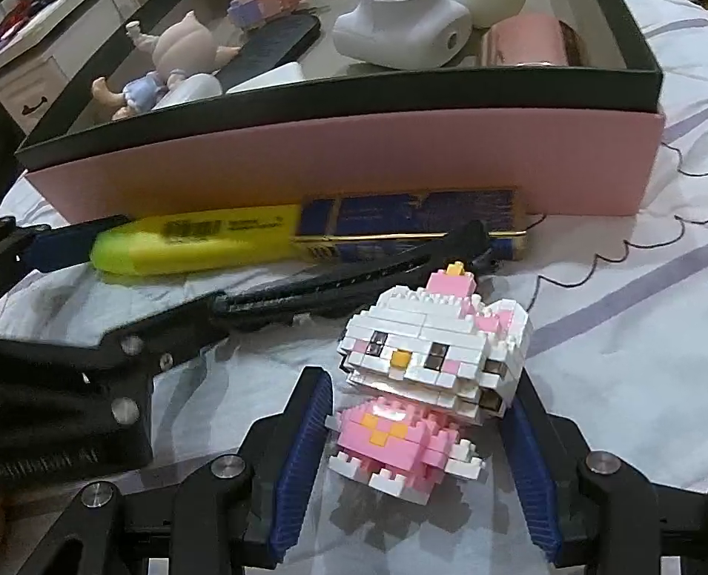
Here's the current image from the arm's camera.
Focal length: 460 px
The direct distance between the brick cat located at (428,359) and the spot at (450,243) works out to 0.053m.
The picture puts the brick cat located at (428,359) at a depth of 0.095m.
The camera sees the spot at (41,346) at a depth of 0.109m.
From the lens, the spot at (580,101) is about 0.109m away.
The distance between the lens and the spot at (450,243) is 0.137m.
